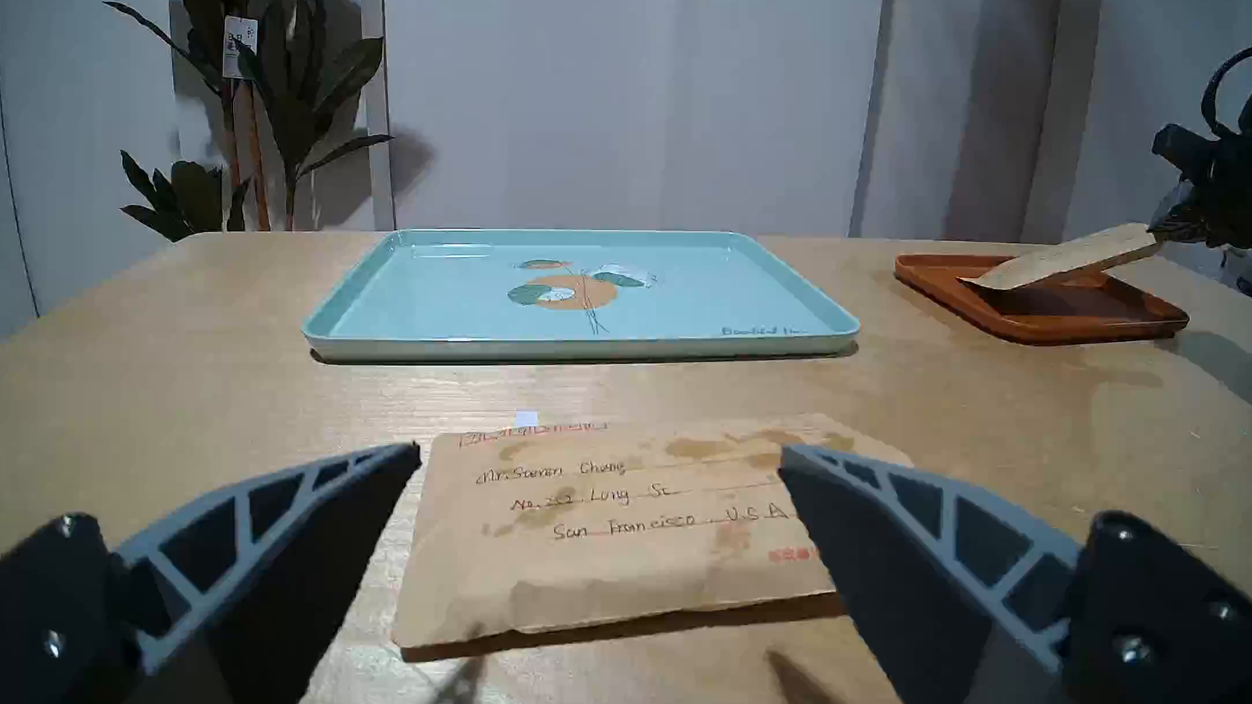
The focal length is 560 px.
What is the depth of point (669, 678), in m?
0.147
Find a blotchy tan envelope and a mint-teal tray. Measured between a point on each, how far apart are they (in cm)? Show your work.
Blotchy tan envelope: pixel (625, 532), depth ≈ 17.1 cm
Mint-teal tray: pixel (439, 301), depth ≈ 38.9 cm
Offset in the image plane ≈ 14.2 cm
Depth offset = 38.9 − 17.1 = 21.8 cm
Straight-line distance = √(offset in the image plane² + depth offset²) = √(14.2² + 21.8²) = 26.0 cm
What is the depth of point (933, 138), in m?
1.712
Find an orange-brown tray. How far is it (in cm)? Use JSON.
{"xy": [1078, 324], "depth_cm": 37.2}
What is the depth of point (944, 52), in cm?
162.0
